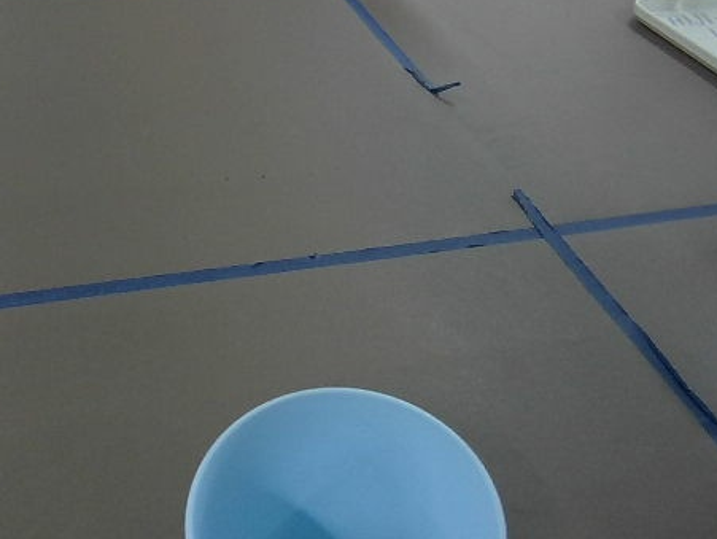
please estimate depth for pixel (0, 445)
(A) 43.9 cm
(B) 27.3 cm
(B) 27.3 cm
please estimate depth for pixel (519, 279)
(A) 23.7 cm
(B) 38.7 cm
(B) 38.7 cm
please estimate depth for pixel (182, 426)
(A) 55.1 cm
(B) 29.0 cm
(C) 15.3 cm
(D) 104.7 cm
(B) 29.0 cm
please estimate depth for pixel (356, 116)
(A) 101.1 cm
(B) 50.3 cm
(B) 50.3 cm
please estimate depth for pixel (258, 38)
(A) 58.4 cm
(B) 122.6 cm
(A) 58.4 cm
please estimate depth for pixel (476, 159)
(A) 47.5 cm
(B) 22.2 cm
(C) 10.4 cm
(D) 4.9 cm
(A) 47.5 cm
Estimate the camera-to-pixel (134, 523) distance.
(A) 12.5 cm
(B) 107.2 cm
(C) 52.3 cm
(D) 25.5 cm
(D) 25.5 cm
